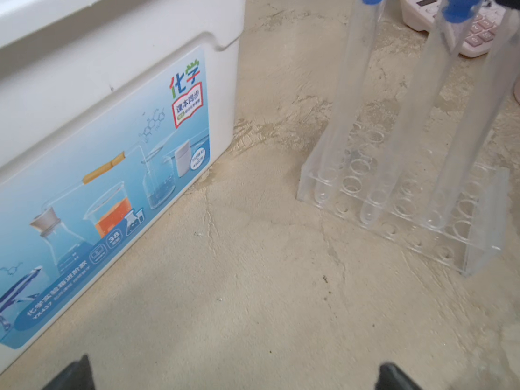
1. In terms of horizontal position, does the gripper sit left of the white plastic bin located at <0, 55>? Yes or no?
no
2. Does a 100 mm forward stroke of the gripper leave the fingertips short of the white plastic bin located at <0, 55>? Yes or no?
no
